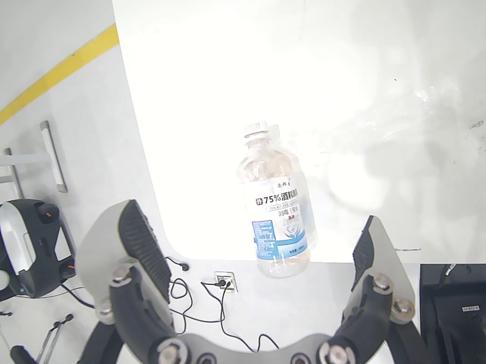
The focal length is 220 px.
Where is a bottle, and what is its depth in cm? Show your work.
Pixel: (267, 180)
Edges: (255, 123), (289, 276)
Apparent size = sqrt((289 - 255)^2 + (276 - 123)^2) = 157 px
Physical size ≈ 17.6 cm
Distance = focal length * physical size / apparent size = 220 * 17.6 / 157 = 24.7 cm
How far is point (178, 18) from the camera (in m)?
0.286
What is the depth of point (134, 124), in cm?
115.2
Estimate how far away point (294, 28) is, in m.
0.242
